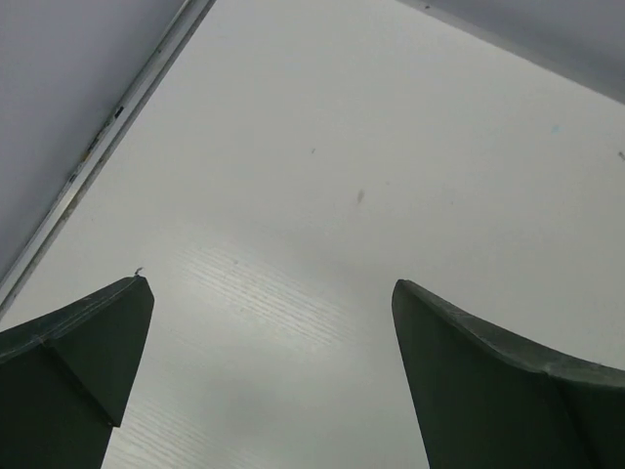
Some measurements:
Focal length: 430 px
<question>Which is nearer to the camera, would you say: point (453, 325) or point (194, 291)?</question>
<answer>Point (453, 325)</answer>
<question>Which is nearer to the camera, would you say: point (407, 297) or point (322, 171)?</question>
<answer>Point (407, 297)</answer>
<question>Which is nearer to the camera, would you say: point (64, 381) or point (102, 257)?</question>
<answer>Point (64, 381)</answer>
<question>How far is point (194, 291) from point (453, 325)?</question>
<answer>About 0.360 m</answer>
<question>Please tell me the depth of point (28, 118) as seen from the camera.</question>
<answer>About 0.370 m</answer>
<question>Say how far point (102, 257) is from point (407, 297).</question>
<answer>About 0.377 m</answer>
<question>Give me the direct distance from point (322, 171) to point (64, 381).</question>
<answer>About 0.406 m</answer>
